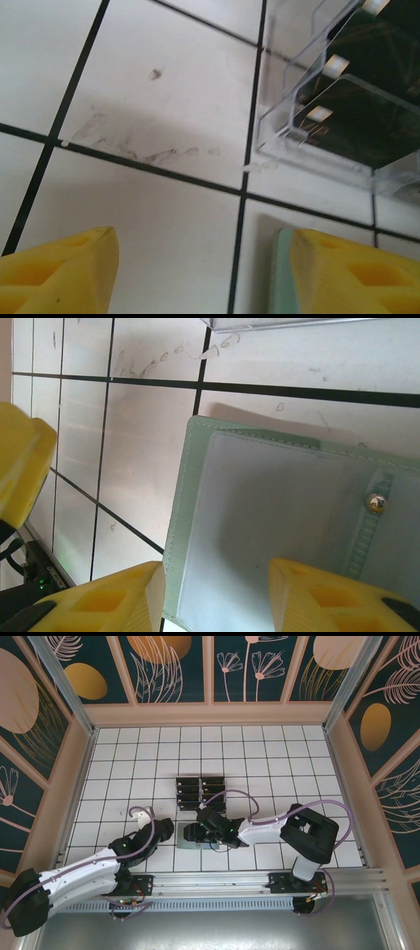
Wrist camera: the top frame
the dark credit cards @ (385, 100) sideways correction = Right: 9.4 cm.
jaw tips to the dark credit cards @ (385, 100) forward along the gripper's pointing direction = 7.8 cm.
